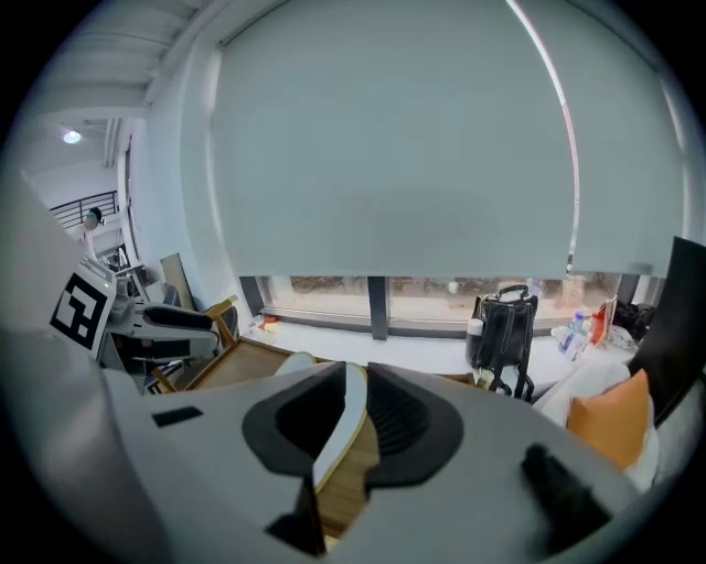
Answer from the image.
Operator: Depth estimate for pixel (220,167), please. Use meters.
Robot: 0.693
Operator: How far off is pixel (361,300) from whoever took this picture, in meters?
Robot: 1.052
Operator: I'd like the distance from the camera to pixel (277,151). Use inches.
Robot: 22.7
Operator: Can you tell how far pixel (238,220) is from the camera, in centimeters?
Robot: 77.7
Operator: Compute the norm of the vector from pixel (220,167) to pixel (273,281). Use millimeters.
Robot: 901
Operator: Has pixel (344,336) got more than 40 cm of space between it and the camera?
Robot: Yes.
